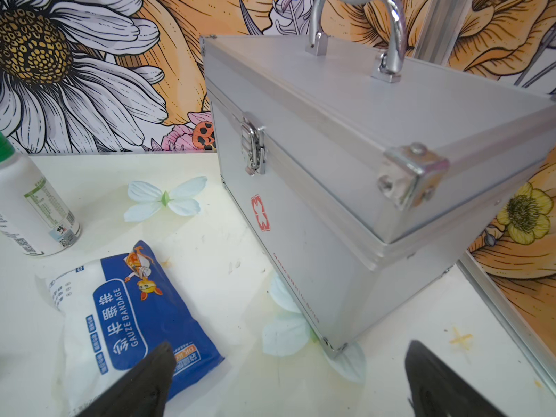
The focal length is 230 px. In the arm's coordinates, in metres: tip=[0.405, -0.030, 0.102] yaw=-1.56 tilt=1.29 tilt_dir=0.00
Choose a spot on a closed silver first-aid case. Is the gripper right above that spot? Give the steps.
Closed silver first-aid case: pixel (340, 162)
Spot straight below the gripper: (284, 407)
Gap right in the image ≈ 0.021 m
Gap up in the image ≈ 0.057 m
Image right, in the arm's axes = (cos(yaw), sin(yaw)) = (cos(-1.56), sin(-1.56)) = (0.011, -1.000)
Image up, in the arm's axes = (-sin(yaw), cos(yaw)) = (1.000, 0.011)
Move = gap right · image right + gap up · image up = 0.021 · (0.011, -1.000) + 0.057 · (1.000, 0.011) = (0.057, -0.020) m
Goal = tip + move = (0.405, -0.030) + (0.057, -0.020) = (0.462, -0.050) m
Distance to move = √(0.057² + (-0.020)²) = 0.060 m
Lined up (within 0.02 m)? 0.060 ≥ 0.02, so no
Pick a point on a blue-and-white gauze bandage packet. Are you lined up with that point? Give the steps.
Blue-and-white gauze bandage packet: pixel (131, 310)
Spot straight below the gripper: (284, 407)
Gap right in the image ≈ -0.114 m
Gap up in the image ≈ 0.045 m
Image right, in the arm's axes = (cos(yaw), sin(yaw)) = (cos(-1.56), sin(-1.56)) = (0.011, -1.000)
Image up, in the arm's axes = (-sin(yaw), cos(yaw)) = (1.000, 0.011)
Move = gap right · image right + gap up · image up = -0.114 · (0.011, -1.000) + 0.045 · (1.000, 0.011) = (0.044, 0.114) m
Goal = tip + move = (0.405, -0.030) + (0.044, 0.114) = (0.449, 0.084) m
Distance to move = √(0.044² + 0.114²) = 0.122 m
Lined up (within 0.02 m)? 0.122 ≥ 0.02, so no
